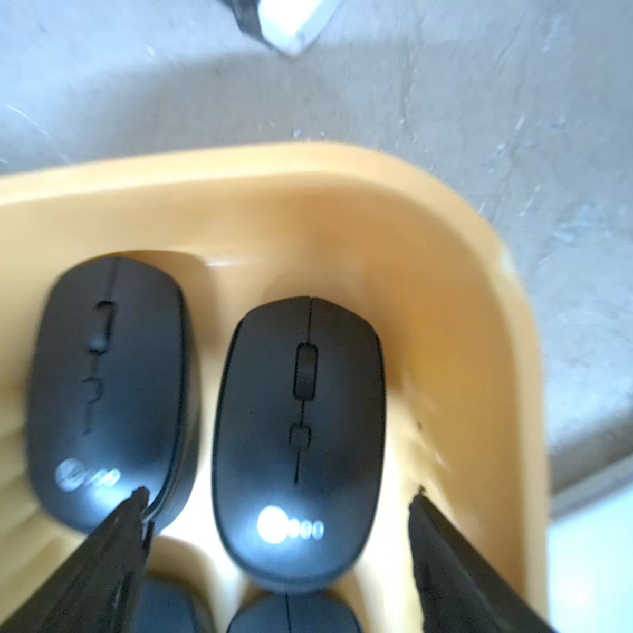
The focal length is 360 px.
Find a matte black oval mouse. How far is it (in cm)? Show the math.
Pixel: (279, 614)
Edge pixels: (238, 613), (353, 613)
Span in pixels = 353 - 238 = 115 px
Real span ≈ 4.2 cm
Depth = focal length × real span / span in pixels = 360 × 4.2 / 115 = 13.1 cm
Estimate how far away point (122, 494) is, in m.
0.115
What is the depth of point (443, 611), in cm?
7.9
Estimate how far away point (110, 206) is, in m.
0.088
